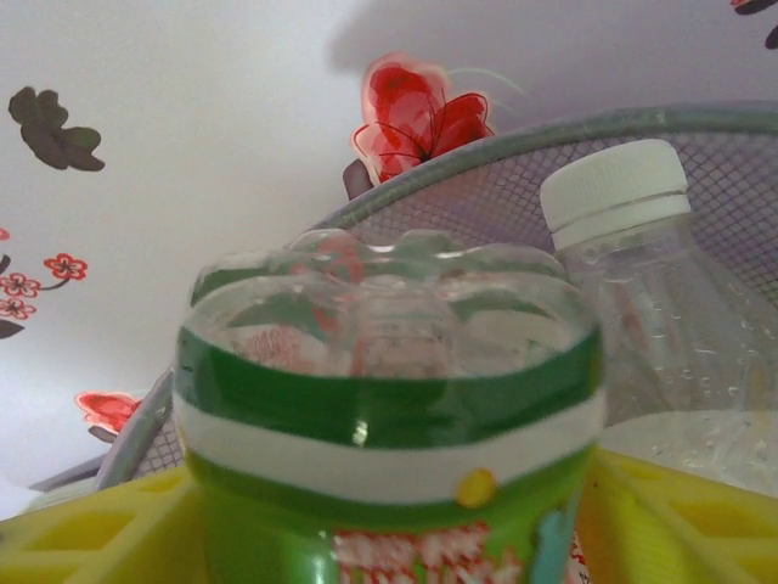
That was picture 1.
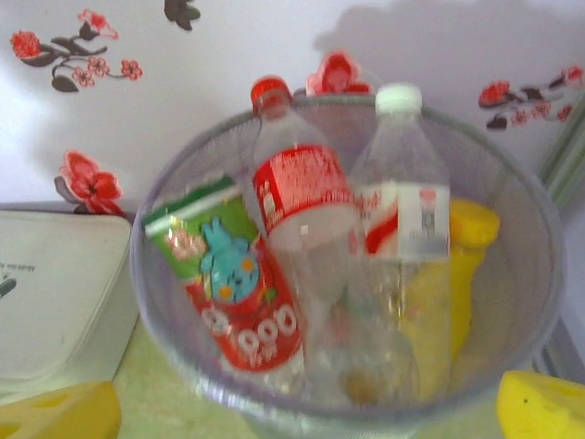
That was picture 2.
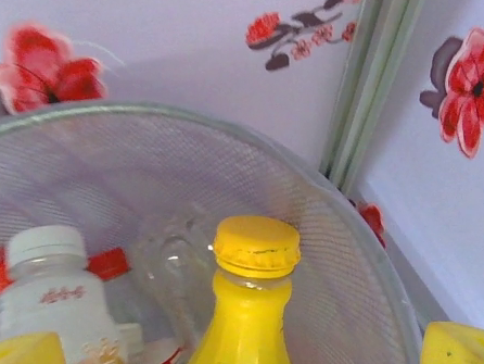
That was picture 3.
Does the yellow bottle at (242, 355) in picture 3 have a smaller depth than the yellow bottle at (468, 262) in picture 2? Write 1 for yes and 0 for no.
1
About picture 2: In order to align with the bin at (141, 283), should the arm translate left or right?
Left
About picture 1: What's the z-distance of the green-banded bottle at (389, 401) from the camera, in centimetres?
Approximately 7.3 centimetres
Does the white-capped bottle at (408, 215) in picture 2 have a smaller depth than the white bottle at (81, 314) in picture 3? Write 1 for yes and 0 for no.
0
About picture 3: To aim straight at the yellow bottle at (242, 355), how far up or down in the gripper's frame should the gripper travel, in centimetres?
Down 8.8 centimetres
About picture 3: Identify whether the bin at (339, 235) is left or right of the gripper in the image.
Right
